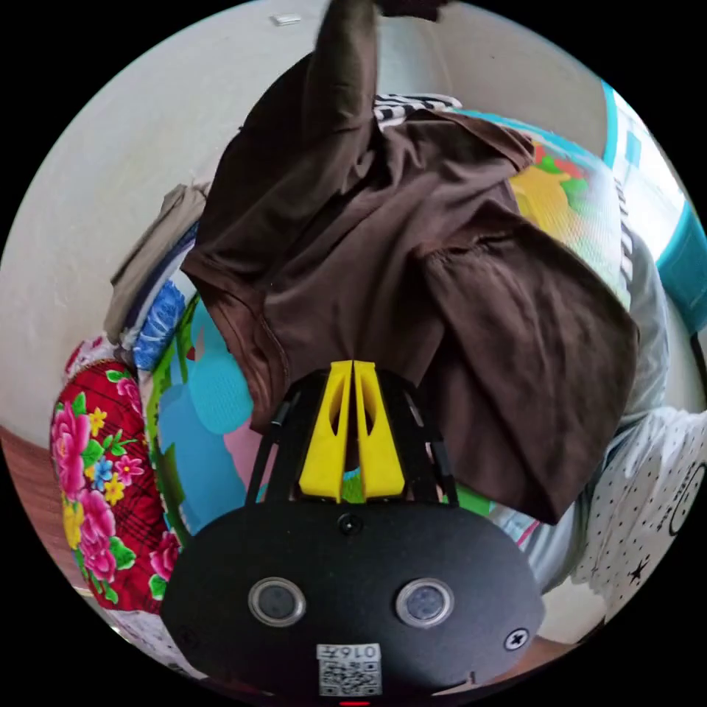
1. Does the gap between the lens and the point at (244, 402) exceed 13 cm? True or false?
True.
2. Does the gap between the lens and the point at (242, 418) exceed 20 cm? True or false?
True.
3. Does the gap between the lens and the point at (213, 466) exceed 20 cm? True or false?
True.
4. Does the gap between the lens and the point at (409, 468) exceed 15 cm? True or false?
False.
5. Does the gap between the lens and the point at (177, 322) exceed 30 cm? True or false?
True.
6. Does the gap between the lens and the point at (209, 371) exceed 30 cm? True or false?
True.
